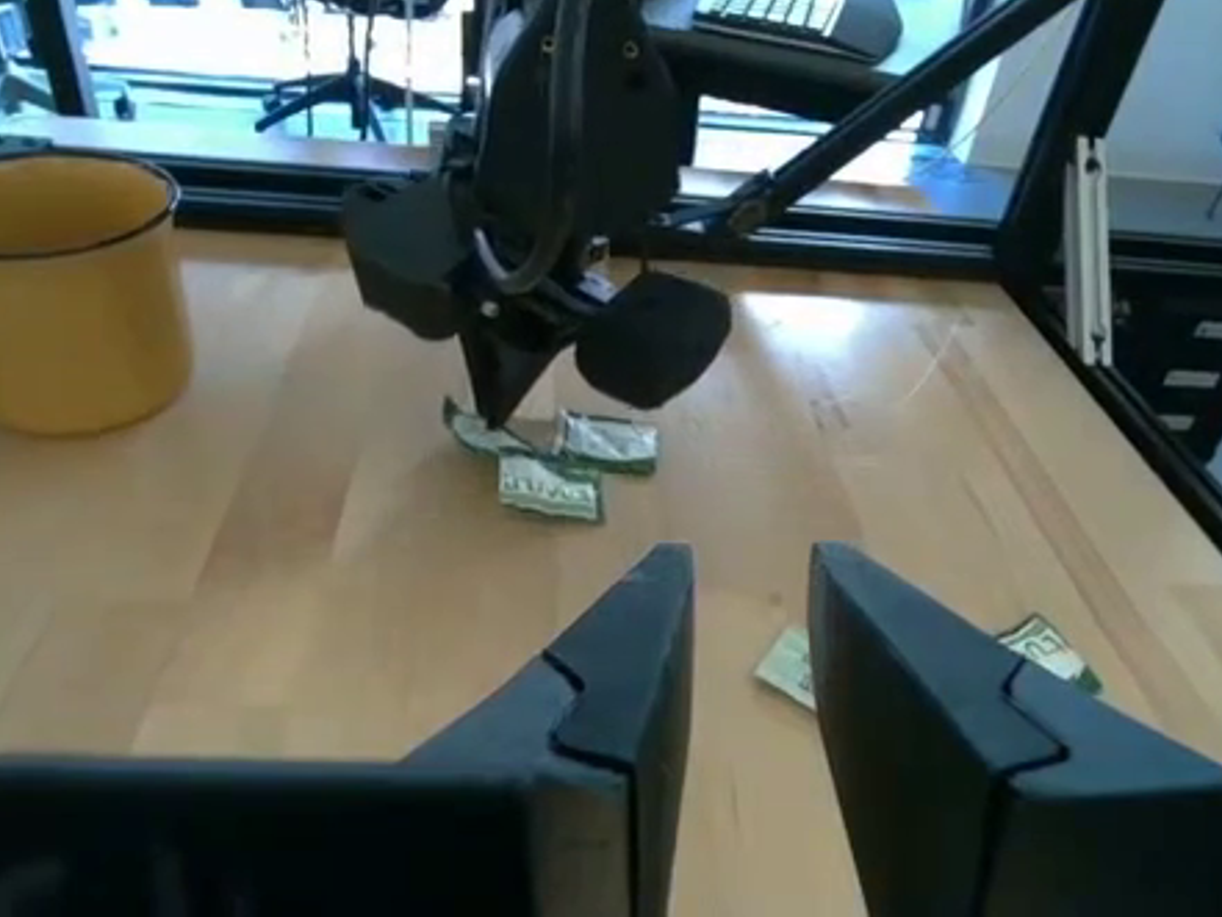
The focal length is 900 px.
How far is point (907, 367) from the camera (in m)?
0.55
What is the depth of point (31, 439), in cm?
40.3
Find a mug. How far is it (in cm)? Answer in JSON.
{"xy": [37, 270], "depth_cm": 35.5}
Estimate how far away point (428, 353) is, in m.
0.50
